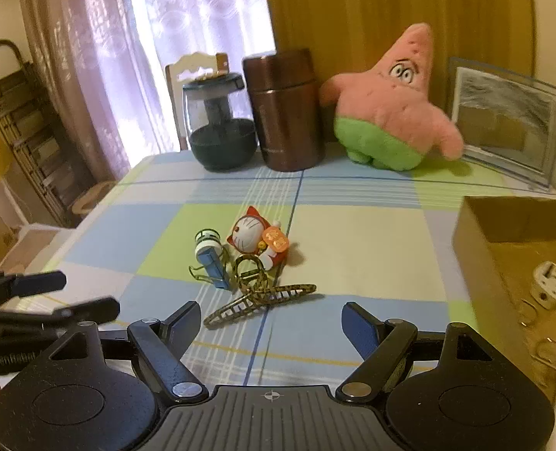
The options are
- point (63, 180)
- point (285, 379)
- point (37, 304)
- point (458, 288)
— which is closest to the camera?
point (285, 379)

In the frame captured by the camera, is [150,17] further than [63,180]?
No

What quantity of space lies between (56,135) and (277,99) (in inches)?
82.14

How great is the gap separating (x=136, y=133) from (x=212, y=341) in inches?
64.18

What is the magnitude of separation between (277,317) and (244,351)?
4.5 centimetres

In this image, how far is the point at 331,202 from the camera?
383 millimetres

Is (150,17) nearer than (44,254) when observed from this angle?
No

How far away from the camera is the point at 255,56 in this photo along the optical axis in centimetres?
39.4

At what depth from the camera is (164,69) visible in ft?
4.09

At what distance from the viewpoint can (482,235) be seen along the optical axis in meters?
0.20

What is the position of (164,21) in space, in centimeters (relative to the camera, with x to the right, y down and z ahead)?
(-55.0, -102.6, 109.3)

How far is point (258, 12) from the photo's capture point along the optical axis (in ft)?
3.47

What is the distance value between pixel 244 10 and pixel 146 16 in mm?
512

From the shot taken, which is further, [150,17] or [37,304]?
[150,17]

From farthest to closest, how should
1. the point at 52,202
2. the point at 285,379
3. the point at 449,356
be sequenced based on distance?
the point at 52,202 > the point at 285,379 > the point at 449,356

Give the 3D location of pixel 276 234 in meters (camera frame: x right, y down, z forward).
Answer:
(-0.001, 0.010, 0.298)

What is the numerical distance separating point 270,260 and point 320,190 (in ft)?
0.53

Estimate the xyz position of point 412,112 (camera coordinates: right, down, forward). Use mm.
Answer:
(185, -157, 347)

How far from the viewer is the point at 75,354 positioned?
0.213 ft

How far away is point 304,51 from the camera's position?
0.37 m

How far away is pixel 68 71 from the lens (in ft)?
4.22

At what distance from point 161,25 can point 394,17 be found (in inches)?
49.57

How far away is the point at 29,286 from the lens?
0.17m
